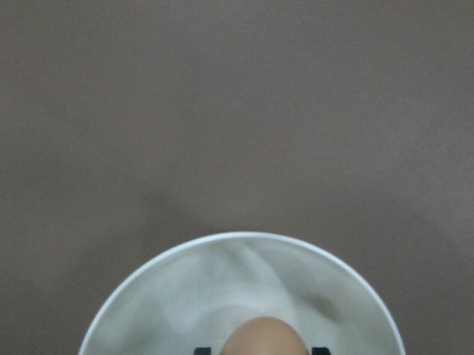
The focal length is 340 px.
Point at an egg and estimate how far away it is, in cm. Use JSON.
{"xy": [265, 336], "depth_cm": 14.5}
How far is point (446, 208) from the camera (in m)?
0.171
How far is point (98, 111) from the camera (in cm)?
16.0
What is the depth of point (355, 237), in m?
0.170
